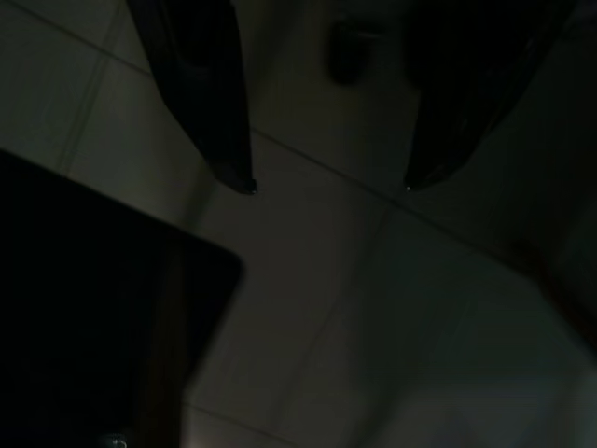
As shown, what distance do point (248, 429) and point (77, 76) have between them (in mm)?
824

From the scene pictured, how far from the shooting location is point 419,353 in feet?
2.746

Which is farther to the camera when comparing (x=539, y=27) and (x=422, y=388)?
(x=422, y=388)

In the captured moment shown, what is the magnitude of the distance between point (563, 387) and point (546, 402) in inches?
2.08

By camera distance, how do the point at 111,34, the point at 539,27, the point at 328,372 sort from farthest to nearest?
the point at 328,372
the point at 111,34
the point at 539,27

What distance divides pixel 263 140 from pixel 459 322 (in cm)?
57.6

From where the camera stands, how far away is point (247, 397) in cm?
85.0

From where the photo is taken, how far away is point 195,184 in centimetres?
70.2

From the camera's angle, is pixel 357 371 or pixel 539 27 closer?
pixel 539 27

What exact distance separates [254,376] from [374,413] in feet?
0.982

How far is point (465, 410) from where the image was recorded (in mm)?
870

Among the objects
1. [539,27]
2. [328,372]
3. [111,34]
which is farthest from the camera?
[328,372]

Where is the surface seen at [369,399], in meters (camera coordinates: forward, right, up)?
(0.864, 0.166, -0.399)

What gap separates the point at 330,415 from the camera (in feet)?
2.864

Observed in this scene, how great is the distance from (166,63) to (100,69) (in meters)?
0.709

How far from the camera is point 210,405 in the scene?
2.804ft

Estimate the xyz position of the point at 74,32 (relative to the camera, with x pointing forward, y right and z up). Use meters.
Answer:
(0.632, -0.383, 0.335)

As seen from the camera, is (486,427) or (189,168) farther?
(486,427)

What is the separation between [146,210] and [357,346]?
530 mm

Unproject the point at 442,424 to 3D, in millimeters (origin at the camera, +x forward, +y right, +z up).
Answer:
(881, 343, -466)

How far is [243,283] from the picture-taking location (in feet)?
2.538

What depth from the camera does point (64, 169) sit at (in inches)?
27.46

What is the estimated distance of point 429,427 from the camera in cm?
88.4
